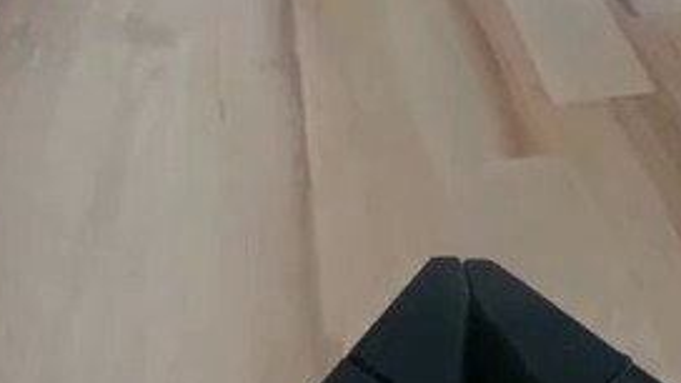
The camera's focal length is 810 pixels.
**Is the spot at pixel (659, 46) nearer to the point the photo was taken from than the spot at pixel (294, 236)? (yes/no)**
no

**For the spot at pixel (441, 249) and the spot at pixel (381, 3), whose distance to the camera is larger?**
the spot at pixel (381, 3)

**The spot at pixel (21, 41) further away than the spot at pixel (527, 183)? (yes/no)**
yes

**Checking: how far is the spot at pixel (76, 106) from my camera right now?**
0.325 m

